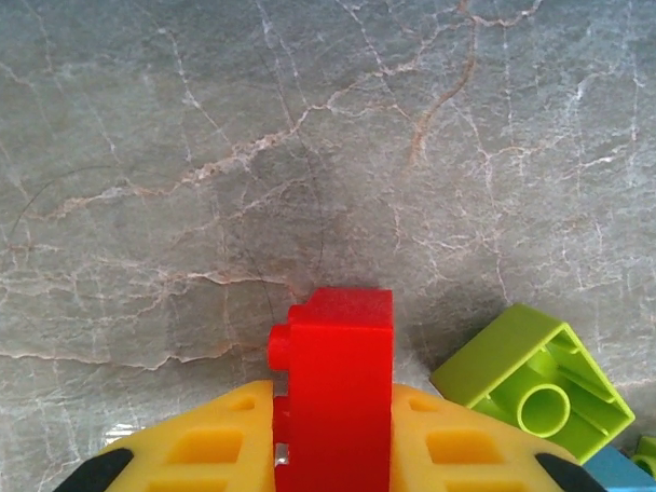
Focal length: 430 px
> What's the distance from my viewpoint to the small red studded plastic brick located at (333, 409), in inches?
3.0
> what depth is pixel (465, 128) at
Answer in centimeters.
10.9
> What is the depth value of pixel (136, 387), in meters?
0.106
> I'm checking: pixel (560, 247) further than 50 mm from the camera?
Yep.
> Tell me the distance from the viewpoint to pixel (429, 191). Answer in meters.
0.110
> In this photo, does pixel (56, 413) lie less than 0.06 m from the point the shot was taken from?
Nope.
